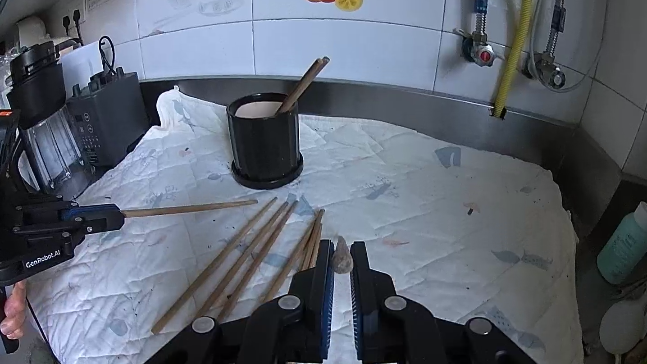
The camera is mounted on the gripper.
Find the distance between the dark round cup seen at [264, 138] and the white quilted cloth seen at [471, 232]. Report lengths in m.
about 0.294 meters
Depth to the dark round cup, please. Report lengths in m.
about 0.347 meters
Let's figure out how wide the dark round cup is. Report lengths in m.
about 0.096 meters
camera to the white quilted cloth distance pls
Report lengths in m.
about 0.322 meters
